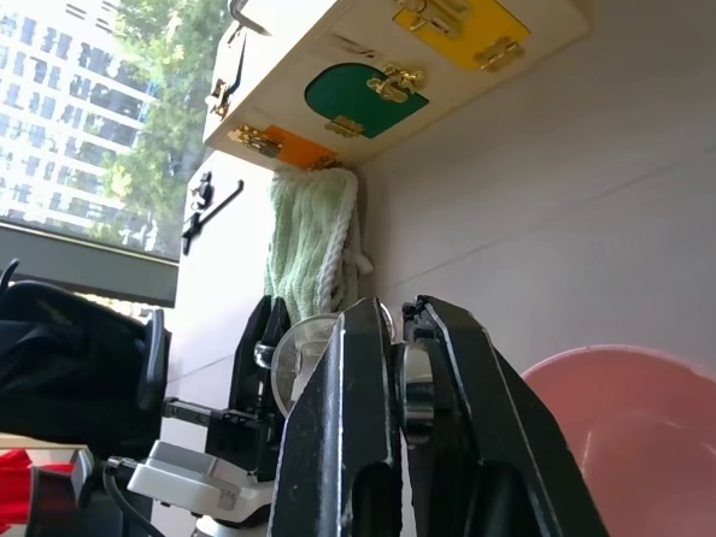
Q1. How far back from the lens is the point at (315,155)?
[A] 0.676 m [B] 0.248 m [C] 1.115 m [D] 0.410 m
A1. D

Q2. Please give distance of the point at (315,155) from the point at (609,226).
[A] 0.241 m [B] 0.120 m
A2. A

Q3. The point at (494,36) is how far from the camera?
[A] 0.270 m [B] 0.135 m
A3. A

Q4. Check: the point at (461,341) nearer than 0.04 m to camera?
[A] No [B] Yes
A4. A

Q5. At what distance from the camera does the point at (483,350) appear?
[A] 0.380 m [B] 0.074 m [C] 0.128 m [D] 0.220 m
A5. B

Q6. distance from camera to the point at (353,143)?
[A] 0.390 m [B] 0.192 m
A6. A

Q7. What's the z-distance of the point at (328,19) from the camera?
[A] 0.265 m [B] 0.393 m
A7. A

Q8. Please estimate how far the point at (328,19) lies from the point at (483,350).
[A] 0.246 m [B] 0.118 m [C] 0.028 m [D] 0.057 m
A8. A

